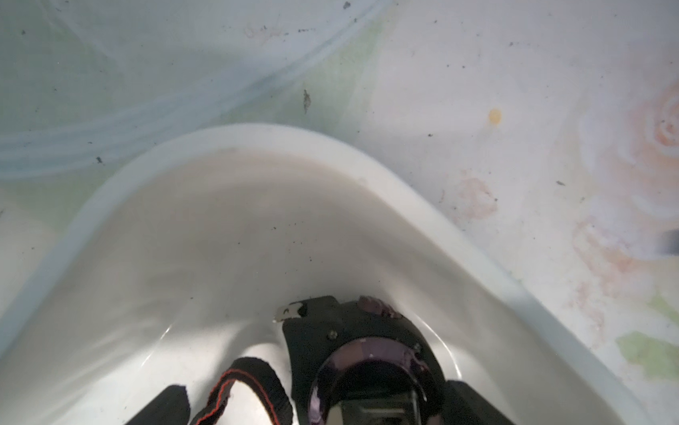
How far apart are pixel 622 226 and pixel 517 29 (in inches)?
3.78

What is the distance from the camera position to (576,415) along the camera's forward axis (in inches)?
3.00

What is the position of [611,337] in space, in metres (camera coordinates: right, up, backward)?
(0.128, -0.056, -0.137)

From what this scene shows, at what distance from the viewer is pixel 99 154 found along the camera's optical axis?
0.362 ft

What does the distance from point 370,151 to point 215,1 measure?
88 millimetres

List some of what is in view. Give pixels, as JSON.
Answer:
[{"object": "tape measure", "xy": [362, 365]}]

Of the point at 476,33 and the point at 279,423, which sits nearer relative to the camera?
the point at 279,423

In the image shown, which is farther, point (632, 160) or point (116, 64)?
point (632, 160)

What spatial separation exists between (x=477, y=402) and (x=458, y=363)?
48 mm

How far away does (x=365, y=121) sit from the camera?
0.404ft

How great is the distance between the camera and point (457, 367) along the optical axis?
126 millimetres

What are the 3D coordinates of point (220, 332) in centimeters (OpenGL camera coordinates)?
(-5.5, -5.1, -11.4)

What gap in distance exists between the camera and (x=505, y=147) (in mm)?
130

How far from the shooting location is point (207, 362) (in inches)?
4.45

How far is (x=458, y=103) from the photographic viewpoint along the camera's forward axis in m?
0.128

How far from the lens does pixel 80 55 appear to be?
109 mm

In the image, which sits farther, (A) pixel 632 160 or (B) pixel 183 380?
(A) pixel 632 160

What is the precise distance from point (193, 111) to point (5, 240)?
0.330ft
